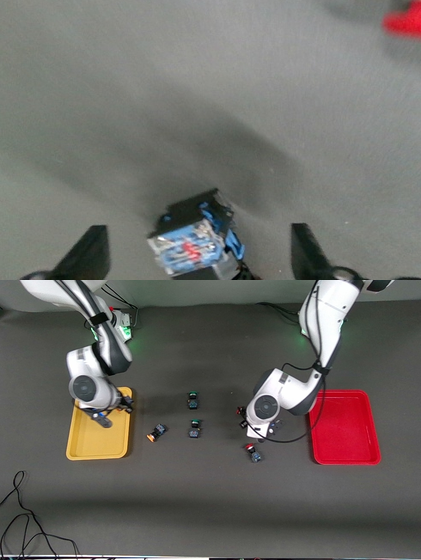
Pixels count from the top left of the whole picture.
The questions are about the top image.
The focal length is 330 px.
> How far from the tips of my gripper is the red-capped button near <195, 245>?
approx. 1.2 cm
